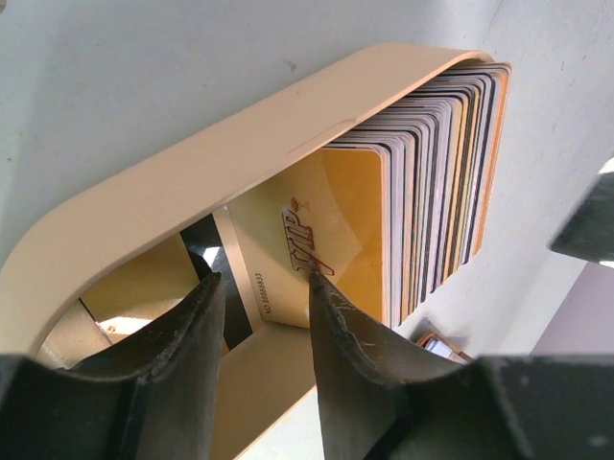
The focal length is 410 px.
**Question:** Of the surface at (608, 63) and the surface at (119, 87), which has the smaller depth?
**Answer:** The surface at (119, 87)

**Question:** what is the distance from camera to the surface at (509, 343) minus the distance to the surface at (234, 217)
Roughly is fine.
**Answer:** 46 centimeters

**Question:** What's the distance from my viewpoint to the surface at (266, 126)? Roughly is fine.
**Answer:** 12 centimeters

**Question:** Can you measure the surface at (419, 82) to the surface at (509, 343)? Roughly is fine.
**Answer:** 58 centimeters

